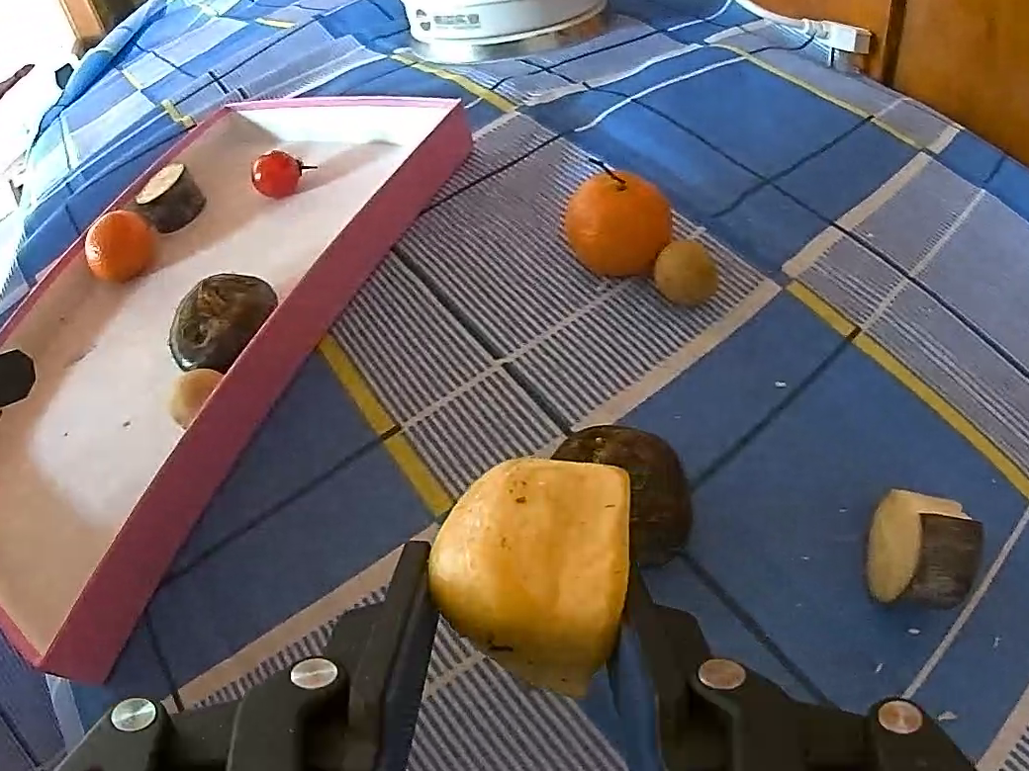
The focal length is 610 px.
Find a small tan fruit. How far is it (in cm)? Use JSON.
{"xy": [686, 271], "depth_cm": 21.1}
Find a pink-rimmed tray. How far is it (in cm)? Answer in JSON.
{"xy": [292, 338], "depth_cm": 21.5}
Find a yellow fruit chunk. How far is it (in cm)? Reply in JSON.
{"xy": [533, 571], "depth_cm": 10.0}
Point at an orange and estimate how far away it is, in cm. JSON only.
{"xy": [616, 223], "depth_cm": 21.5}
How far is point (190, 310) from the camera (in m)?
0.22
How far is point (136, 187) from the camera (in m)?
0.30
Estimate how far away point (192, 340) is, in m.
0.21
